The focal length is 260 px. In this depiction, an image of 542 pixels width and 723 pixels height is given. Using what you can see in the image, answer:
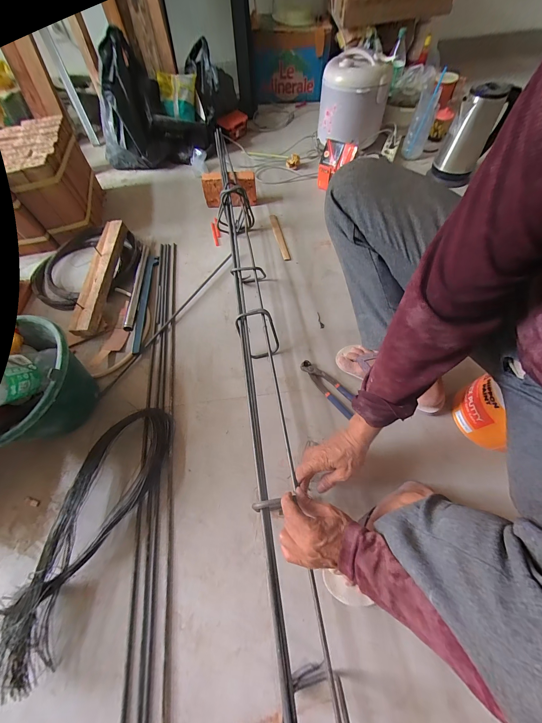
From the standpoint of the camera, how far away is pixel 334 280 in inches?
31.55

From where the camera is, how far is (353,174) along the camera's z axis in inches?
15.97

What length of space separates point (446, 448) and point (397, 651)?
359mm

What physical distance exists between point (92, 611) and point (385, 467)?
611 mm

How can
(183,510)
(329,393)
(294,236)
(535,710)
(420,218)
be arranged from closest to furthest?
(535,710)
(420,218)
(183,510)
(329,393)
(294,236)

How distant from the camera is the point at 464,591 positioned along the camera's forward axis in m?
0.181

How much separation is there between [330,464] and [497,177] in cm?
40.2

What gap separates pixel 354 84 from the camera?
38.15 inches

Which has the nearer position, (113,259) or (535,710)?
(535,710)

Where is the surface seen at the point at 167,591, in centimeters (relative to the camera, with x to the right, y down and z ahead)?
(-18.9, 42.1, 48.0)

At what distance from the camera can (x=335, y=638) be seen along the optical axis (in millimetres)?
423

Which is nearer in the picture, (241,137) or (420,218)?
(420,218)

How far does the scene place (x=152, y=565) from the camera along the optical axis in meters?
0.498

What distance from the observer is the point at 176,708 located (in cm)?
41.1

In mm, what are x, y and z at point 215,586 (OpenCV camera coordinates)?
(-102, 410, 478)

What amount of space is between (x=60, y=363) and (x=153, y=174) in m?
0.955

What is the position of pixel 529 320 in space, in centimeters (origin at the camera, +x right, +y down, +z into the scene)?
(27.0, -4.3, 27.4)

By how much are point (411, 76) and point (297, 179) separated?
2.533ft

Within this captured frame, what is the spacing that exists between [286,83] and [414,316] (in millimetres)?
1598

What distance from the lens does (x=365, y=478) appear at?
0.541 metres

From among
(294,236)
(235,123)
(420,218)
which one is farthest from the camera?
(235,123)

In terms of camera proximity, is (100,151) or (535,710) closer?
(535,710)

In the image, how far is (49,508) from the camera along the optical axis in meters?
0.550
